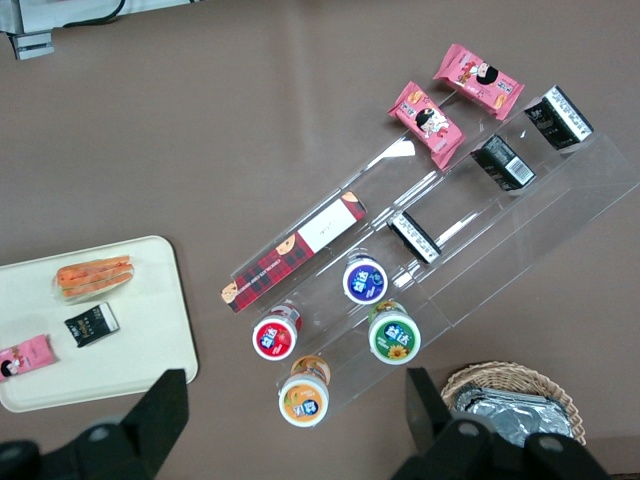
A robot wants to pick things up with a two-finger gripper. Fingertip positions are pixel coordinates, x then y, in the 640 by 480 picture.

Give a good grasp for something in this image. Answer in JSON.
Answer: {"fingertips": [[454, 106], [493, 63]]}

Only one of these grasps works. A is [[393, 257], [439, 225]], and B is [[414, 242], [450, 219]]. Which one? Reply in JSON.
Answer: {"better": "A", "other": "finger_hits_object"}

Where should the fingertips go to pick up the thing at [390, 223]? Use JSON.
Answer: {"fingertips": [[397, 249], [426, 224]]}

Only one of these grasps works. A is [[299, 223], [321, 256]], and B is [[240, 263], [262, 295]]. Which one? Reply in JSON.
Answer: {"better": "A", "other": "off_balance"}

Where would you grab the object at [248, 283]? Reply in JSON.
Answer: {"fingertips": [[282, 234], [308, 267]]}

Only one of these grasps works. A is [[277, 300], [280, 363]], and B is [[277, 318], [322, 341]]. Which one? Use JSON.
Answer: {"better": "A", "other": "finger_hits_object"}

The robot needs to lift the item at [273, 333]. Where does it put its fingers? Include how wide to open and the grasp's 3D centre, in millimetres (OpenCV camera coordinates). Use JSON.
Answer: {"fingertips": [[254, 316], [302, 346]], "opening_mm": 76, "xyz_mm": [-61, 122, 516]}

